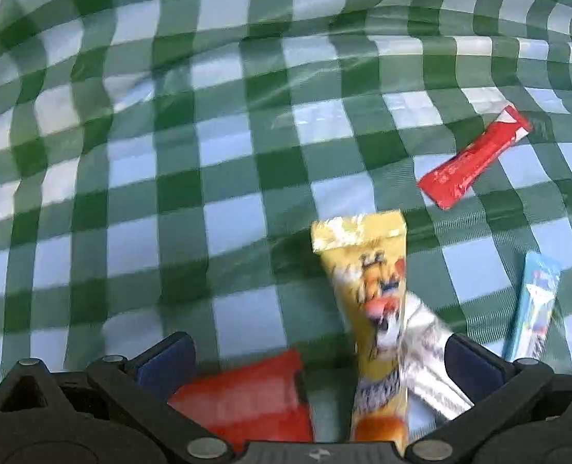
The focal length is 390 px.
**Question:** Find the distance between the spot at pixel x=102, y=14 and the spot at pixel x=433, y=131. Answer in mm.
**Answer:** around 230 mm

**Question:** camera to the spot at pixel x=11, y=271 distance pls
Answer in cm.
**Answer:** around 20.3 cm

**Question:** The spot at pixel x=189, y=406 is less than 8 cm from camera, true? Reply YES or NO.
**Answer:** NO

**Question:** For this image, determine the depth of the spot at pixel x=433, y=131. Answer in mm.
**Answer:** around 222 mm

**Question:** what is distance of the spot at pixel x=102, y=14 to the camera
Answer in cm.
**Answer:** around 20.4 cm

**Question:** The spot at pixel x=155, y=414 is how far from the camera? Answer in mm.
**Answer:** around 69 mm

